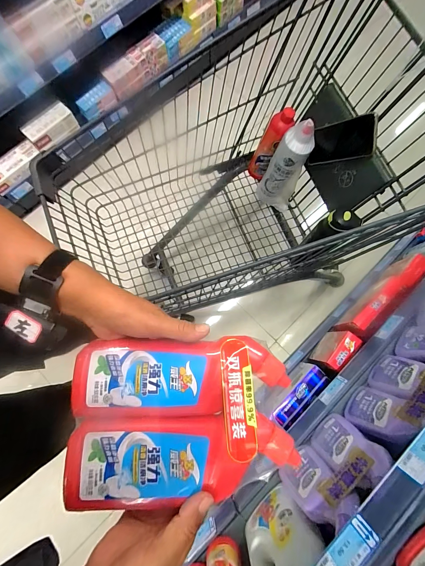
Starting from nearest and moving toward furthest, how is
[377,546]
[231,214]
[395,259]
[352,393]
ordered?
[377,546] < [352,393] < [231,214] < [395,259]

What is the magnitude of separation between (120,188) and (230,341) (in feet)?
1.888

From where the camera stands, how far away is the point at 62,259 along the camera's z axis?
28.4 cm

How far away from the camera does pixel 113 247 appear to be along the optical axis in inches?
28.79

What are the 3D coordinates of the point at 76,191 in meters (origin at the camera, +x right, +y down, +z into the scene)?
(-0.329, -0.221, 0.634)

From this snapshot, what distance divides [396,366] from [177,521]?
0.569m

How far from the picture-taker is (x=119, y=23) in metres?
0.974

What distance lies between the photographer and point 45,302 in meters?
0.284

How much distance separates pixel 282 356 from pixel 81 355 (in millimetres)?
961

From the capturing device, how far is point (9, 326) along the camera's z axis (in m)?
0.279

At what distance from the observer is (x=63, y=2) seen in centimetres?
85.6

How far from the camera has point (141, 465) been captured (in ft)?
0.890

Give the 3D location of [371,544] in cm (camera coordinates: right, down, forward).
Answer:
(19.0, 31.4, 31.5)

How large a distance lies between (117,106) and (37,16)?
352 mm

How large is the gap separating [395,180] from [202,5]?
1.308 metres

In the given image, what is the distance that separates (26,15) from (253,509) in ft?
5.231

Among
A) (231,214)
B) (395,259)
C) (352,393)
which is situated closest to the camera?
(352,393)

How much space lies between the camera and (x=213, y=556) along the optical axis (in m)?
0.544

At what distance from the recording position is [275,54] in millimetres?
577

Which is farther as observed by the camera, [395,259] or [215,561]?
[395,259]

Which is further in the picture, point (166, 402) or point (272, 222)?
point (272, 222)

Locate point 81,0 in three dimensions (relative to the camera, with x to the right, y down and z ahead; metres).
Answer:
(-0.430, -0.930, 0.863)

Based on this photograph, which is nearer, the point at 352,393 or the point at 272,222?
the point at 352,393
